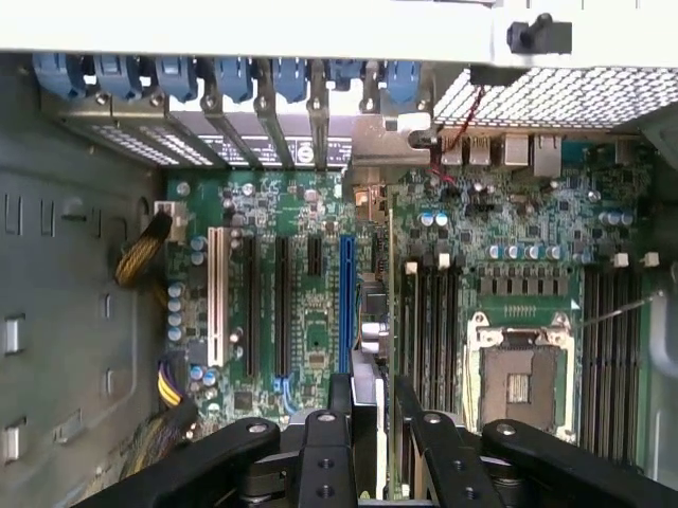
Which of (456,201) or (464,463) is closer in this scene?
(464,463)

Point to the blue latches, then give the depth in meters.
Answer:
(233, 77), 0.144 meters

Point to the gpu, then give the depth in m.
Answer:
[380,349], 0.148 m

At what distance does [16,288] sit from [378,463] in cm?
14.0

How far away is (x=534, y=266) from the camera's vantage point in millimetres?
275

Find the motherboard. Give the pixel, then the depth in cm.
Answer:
(530, 245), 27.5 cm

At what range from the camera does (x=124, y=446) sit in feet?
0.746

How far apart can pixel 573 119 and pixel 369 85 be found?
0.418 ft

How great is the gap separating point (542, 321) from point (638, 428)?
99 millimetres

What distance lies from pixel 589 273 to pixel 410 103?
192 millimetres

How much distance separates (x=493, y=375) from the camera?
274 mm

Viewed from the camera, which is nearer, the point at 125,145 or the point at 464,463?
the point at 464,463

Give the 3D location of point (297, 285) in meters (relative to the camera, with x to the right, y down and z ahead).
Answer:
(-0.027, 0.017, 0.270)

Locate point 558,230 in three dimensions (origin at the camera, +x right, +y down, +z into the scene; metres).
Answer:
(0.147, -0.019, 0.275)

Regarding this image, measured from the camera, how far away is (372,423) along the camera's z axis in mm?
125

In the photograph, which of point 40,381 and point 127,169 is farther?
point 127,169

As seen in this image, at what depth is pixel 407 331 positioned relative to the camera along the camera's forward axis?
0.271 metres

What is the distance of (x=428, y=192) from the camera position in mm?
271

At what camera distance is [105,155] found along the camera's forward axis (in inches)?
8.06

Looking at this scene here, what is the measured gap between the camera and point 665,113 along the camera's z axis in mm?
203
